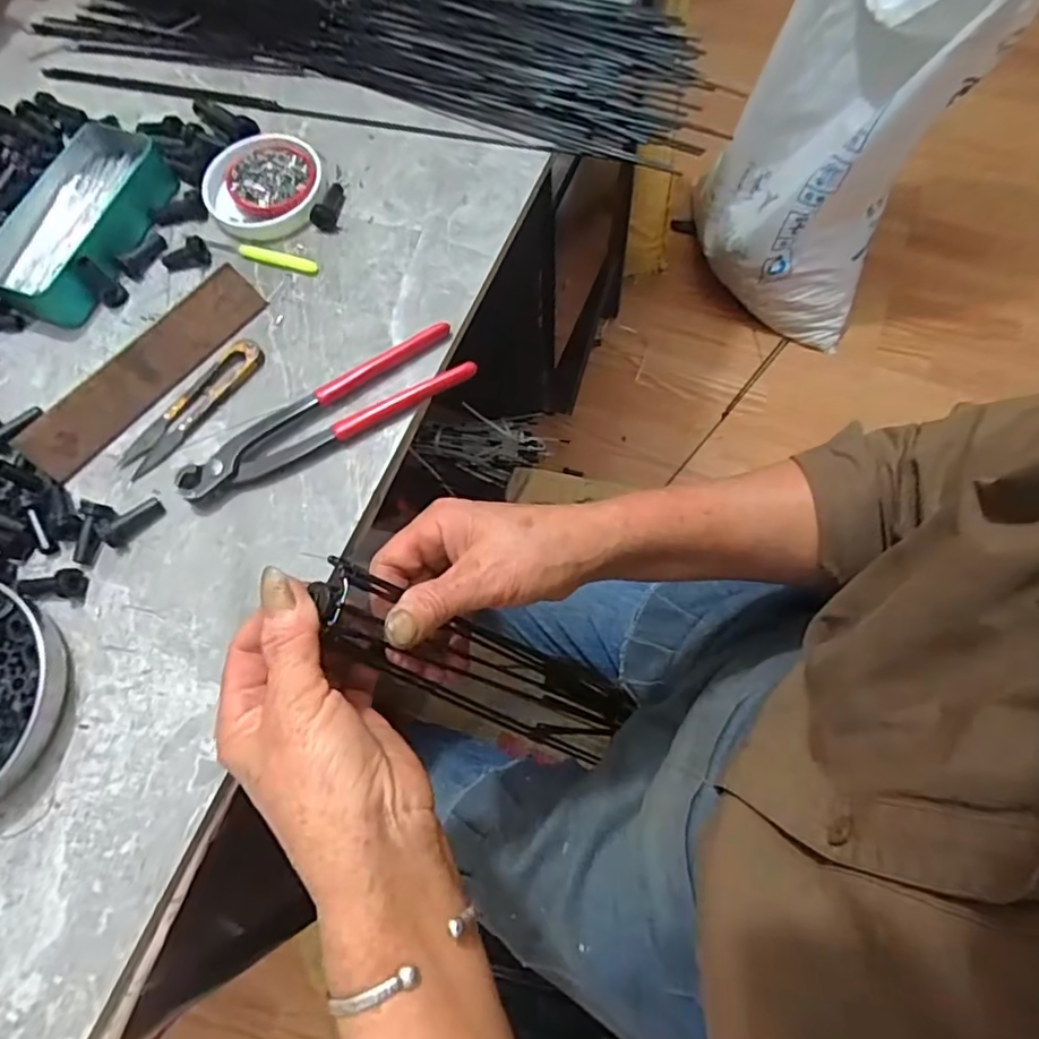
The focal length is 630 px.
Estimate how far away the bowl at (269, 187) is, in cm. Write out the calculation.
Edge pixels: (201, 187), (320, 187)
Physical size ≈ 9.1 cm
Apparent size = 320 - 201 = 119 px
Depth = focal length · physical size / apparent size = 630 · 9.1 / 119 = 48.2 cm
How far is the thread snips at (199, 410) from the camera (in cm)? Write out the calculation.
Edge pixels: (124, 468), (253, 342)
Physical size ≈ 12.0 cm
Apparent size = √((253 - 124)² + (468 - 342)²) = 180 px
Depth = focal length · physical size / apparent size = 630 · 12.0 / 180 = 42.0 cm
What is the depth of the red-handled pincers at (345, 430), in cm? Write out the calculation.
Edge pixels: (176, 489), (446, 339)
Physical size ≈ 19.7 cm
Apparent size = √((446 - 176)² + (489 - 339)²) = 309 px
Depth = focal length · physical size / apparent size = 630 · 19.7 / 309 = 40.2 cm
